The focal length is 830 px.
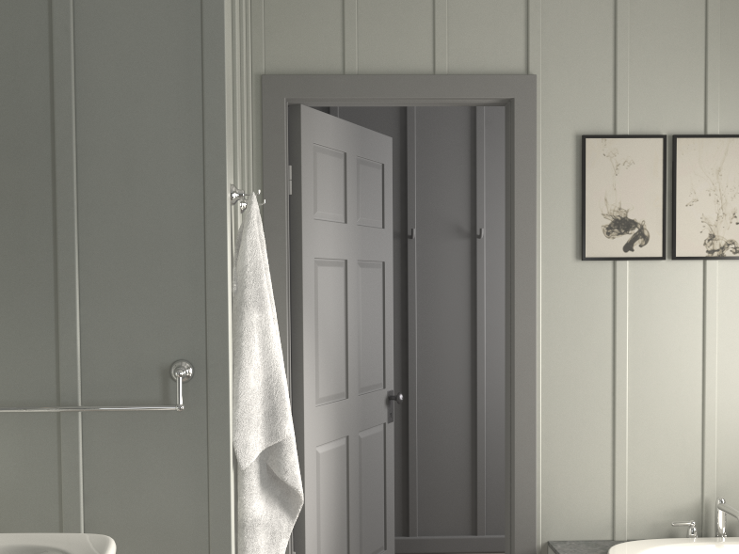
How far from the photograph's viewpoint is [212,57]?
203 centimetres

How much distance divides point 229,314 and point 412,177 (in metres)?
2.51

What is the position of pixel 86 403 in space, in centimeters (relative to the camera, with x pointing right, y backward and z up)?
(-69, -200, -31)

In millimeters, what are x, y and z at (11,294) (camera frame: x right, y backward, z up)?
(-870, -1992, -43)

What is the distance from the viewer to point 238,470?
217cm

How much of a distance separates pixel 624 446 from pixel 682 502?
12.3 inches

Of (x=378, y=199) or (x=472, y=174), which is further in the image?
(x=472, y=174)

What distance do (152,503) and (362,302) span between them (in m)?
1.68

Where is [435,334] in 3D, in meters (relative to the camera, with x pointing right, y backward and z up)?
(0.35, -4.41, -0.30)

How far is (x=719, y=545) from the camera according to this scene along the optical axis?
2986mm

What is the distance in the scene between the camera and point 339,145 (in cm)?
337

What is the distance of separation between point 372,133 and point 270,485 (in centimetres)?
187

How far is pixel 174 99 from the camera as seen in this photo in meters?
2.02

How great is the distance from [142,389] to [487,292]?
8.86ft

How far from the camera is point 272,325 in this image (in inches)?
84.8

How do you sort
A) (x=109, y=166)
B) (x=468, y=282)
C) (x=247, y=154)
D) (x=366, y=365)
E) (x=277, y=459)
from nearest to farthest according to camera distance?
1. (x=109, y=166)
2. (x=277, y=459)
3. (x=247, y=154)
4. (x=366, y=365)
5. (x=468, y=282)

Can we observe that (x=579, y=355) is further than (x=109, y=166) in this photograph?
Yes

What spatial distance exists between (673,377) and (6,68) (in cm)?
248

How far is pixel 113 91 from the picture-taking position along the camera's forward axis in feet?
6.61

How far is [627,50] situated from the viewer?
314cm

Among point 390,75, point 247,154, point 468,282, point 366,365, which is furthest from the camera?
point 468,282

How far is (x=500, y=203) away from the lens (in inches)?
175

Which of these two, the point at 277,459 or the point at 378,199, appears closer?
the point at 277,459
